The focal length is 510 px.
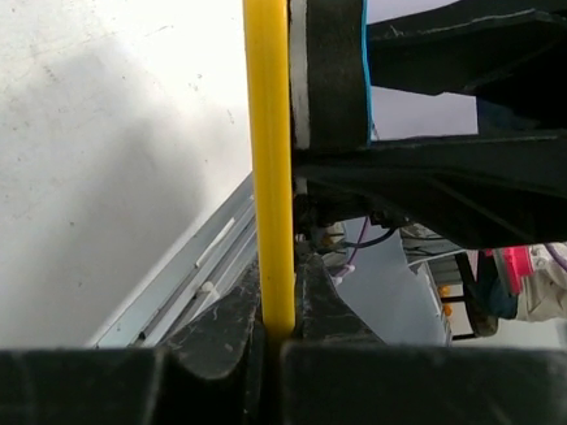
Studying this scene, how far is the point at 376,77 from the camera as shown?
157mm

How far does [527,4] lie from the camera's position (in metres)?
0.127

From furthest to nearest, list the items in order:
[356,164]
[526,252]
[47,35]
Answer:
[526,252], [47,35], [356,164]

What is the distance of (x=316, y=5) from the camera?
11.2 centimetres

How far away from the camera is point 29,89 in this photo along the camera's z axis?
31.8 cm

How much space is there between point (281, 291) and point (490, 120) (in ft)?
0.411

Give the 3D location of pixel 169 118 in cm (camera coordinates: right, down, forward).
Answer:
(-9.4, -7.7, 42.7)

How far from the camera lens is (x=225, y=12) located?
1.746ft

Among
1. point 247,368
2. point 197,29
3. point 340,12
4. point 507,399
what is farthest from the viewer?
point 197,29

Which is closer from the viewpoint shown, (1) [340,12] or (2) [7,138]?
(1) [340,12]

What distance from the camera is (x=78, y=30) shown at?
1.183ft

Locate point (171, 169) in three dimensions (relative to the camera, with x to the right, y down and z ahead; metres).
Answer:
(-0.090, -0.035, 0.417)

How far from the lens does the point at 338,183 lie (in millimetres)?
150

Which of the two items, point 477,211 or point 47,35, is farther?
point 47,35

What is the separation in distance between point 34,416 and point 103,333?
1.058 ft

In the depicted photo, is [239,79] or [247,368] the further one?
[239,79]

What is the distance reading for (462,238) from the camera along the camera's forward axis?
167 millimetres

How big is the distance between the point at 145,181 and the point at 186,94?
0.340 ft

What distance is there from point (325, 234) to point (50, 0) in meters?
0.394

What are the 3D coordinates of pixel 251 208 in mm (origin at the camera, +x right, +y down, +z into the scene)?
(-31, -4, 511)

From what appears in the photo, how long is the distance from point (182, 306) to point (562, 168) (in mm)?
332

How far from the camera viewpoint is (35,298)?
29.8cm

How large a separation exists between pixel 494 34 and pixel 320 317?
0.090m
